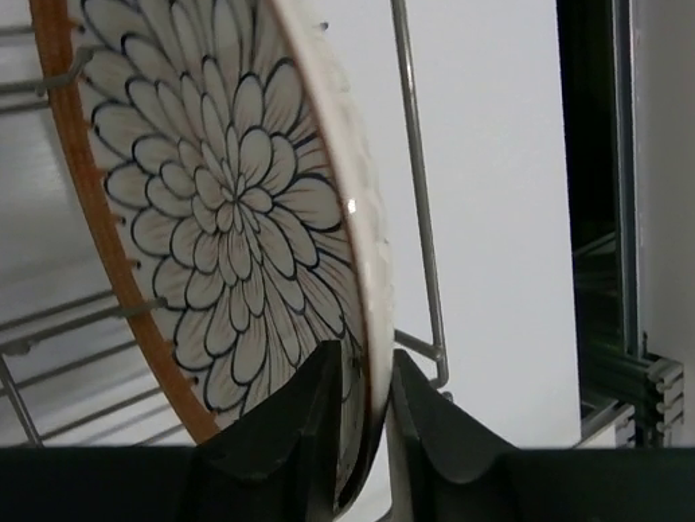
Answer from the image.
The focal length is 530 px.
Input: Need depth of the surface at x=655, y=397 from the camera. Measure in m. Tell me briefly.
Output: The surface at x=655, y=397 lies at roughly 0.664 meters from the camera.
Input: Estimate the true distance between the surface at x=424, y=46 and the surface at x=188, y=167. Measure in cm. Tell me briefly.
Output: The surface at x=424, y=46 and the surface at x=188, y=167 are 22.4 centimeters apart.
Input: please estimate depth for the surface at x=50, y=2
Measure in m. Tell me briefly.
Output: The surface at x=50, y=2 has a depth from the camera of 0.204 meters.
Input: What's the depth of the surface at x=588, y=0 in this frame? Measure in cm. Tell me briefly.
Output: Seen from the camera, the surface at x=588, y=0 lies at a depth of 59.0 centimeters.
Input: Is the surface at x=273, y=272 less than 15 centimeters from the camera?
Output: No
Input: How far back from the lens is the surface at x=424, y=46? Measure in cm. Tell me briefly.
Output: The surface at x=424, y=46 has a depth from the camera of 36.5 centimeters.
